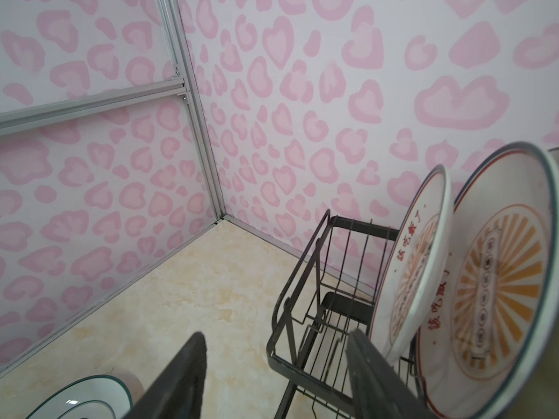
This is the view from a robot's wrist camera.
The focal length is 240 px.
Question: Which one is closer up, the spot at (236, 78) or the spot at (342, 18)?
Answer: It looks like the spot at (342, 18) is nearer.

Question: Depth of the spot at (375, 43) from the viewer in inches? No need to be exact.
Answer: About 14 inches.

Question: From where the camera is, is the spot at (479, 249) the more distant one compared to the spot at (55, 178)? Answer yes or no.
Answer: No

